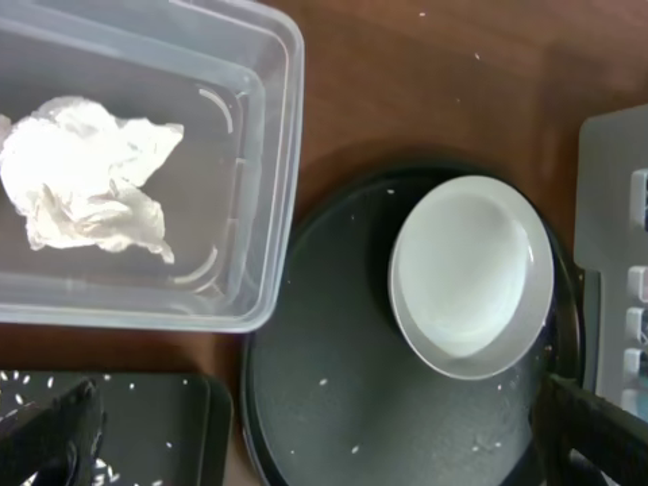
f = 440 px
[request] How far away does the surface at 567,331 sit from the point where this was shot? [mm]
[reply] 462mm
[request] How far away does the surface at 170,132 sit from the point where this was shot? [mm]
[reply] 312mm
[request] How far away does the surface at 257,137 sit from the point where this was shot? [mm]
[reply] 340mm
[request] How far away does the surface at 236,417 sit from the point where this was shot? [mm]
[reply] 340mm
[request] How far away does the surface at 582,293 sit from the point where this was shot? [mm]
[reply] 470mm
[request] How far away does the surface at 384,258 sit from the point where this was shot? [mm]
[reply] 393mm
